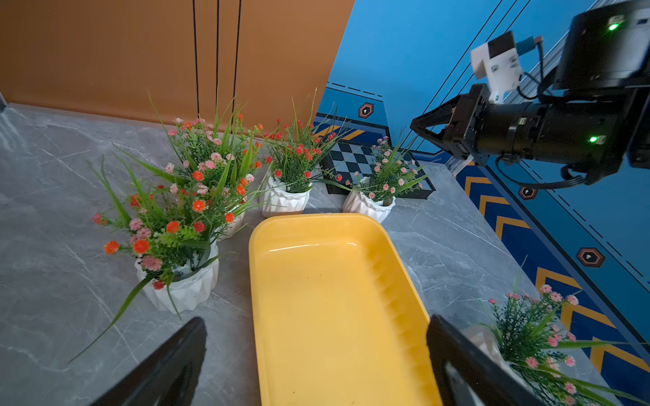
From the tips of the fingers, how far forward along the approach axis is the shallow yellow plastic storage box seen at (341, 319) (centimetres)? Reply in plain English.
Moving straight along its axis, the tool tip reaches the level of the shallow yellow plastic storage box seen at (341, 319) after 18.2 cm.

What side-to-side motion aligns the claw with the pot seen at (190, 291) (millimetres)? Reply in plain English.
The lateral shift required before the jaws line up with the pot seen at (190, 291) is 150 mm to the left.

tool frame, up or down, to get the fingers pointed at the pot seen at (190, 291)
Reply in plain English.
For pointing at the pot seen at (190, 291), the required vertical shift in gripper coordinates is down.

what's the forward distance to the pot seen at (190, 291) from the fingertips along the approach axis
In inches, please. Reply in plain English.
The gripper's remaining advance to be level with the pot seen at (190, 291) is 5.2 in.

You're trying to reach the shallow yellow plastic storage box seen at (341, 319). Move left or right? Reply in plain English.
Compared with the jaws, the shallow yellow plastic storage box seen at (341, 319) is off to the right.

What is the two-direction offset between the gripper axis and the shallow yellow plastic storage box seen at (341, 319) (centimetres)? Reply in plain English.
The in-plane displacement from the gripper axis to the shallow yellow plastic storage box seen at (341, 319) amounts to 3.8 cm to the right and 23.7 cm down.

